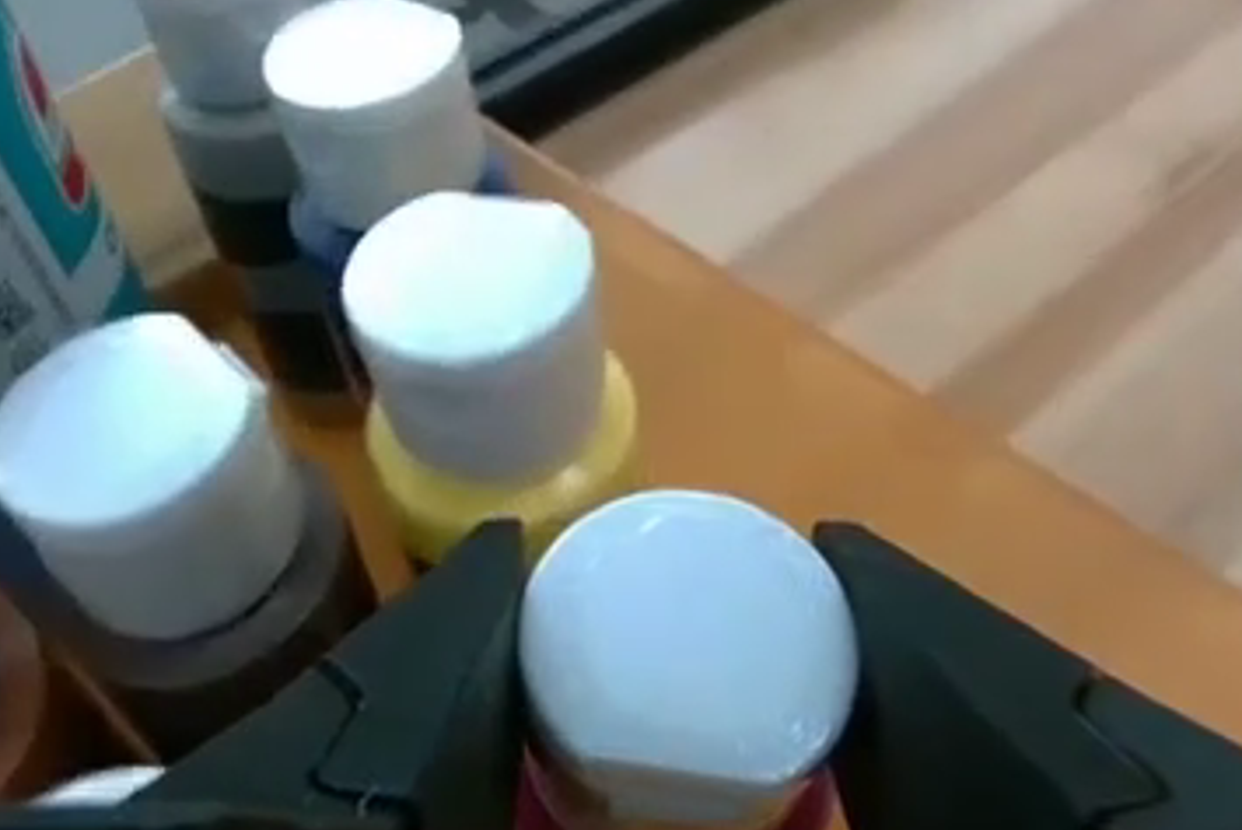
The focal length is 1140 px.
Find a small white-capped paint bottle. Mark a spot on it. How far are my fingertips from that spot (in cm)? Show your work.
Where the fingertips would meet: pixel (664, 593), depth: about 11.0 cm
Small white-capped paint bottle: pixel (683, 674), depth: about 8.5 cm
Forward = object depth - fingertip depth = 8.5 - 11.0 = -2.5 cm
Right of the fingertips: about -0.1 cm
Down from the fingertips: about 0.2 cm
Distance = sqrt(forward^2 + right^2 + down^2) = sqrt((-2.5)^2 + (-0.1)^2 + 0.2^2) = 2.5 cm
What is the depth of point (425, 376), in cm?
11.3
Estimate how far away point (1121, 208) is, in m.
0.260
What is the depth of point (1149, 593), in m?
0.195
